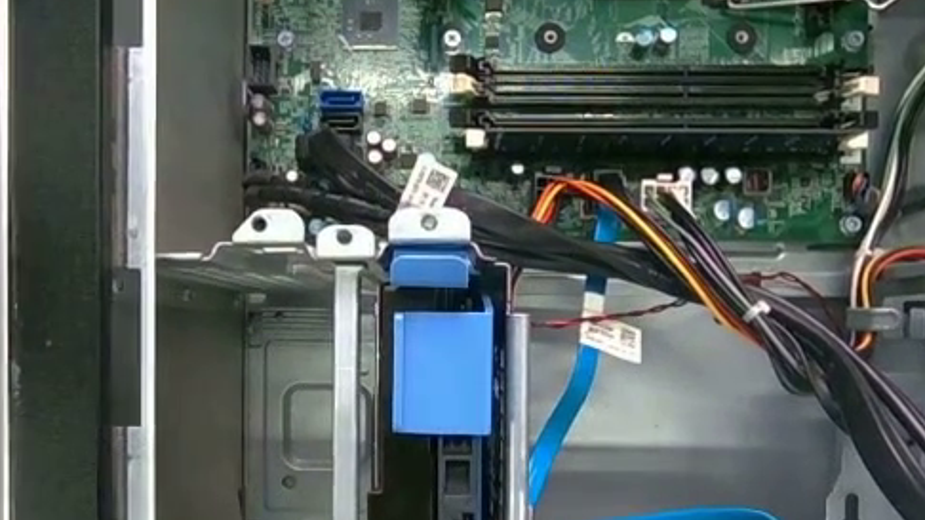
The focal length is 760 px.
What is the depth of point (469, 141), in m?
0.28
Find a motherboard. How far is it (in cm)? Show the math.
Position in the image: (533, 29)
Endpoints: (250, 60), (868, 60)
Apparent size = 868 - 250 = 618 px
Physical size ≈ 24.3 cm
Depth = focal length · physical size / apparent size = 760 · 24.3 / 618 = 29.9 cm
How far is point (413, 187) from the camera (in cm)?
23.2
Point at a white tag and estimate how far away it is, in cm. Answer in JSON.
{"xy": [613, 338], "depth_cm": 25.7}
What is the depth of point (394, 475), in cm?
16.6
